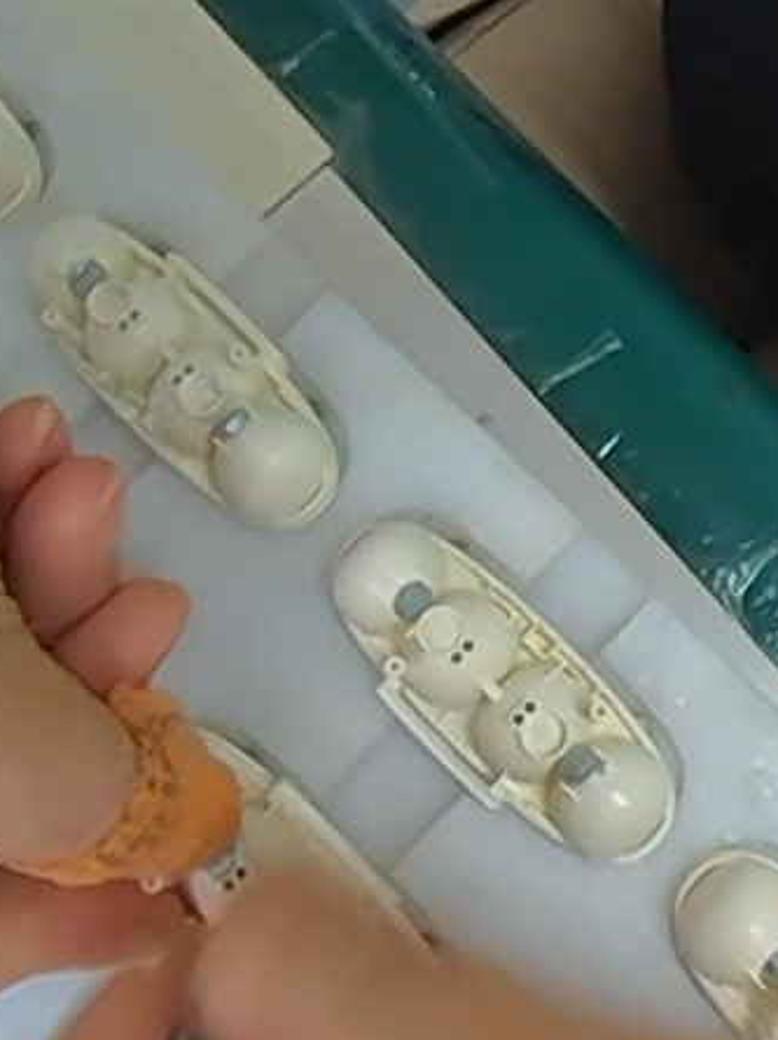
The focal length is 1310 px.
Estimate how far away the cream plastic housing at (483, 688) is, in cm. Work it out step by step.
Endpoints: (346, 544), (652, 850)
Physical size ~ 6.5 cm
Apparent size = sqrt((652 - 346)**2 + (850 - 544)**2) = 433 px
Distance from the camera = focal length * physical size / apparent size = 1310 * 6.5 / 433 = 19.7 cm
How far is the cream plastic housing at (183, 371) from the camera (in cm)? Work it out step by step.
Endpoints: (45, 229), (324, 507)
Physical size ~ 6.3 cm
Apparent size = sqrt((324 - 45)**2 + (507 - 229)**2) = 394 px
Distance from the camera = focal length * physical size / apparent size = 1310 * 6.3 / 394 = 20.9 cm
